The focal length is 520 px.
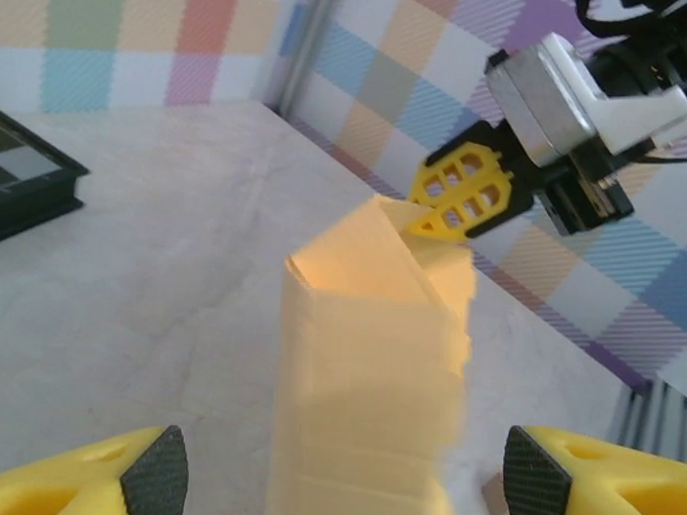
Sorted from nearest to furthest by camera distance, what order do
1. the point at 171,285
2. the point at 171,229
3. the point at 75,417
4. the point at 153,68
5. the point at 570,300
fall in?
the point at 75,417 < the point at 171,285 < the point at 171,229 < the point at 153,68 < the point at 570,300

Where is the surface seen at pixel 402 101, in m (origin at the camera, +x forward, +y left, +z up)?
(0.825, -0.093, 0.249)

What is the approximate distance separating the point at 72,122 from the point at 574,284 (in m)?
0.700

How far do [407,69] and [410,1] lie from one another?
9.6 centimetres

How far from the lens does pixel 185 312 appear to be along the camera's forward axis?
45.7 centimetres

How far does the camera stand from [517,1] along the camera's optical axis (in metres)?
0.696

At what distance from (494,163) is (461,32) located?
0.572m

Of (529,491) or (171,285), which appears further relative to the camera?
(171,285)

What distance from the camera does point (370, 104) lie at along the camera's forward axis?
2.818 ft

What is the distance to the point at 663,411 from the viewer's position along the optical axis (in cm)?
65.4

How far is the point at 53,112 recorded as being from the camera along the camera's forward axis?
0.609 meters

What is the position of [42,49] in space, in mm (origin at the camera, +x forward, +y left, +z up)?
(555, 326, 226)

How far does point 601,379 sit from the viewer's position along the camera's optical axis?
653mm

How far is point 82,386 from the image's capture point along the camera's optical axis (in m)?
0.364

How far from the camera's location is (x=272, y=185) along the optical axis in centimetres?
68.8

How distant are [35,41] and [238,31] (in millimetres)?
295

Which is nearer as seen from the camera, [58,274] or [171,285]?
[58,274]

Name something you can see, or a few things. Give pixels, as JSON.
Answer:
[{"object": "raised paper box", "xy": [375, 375]}]
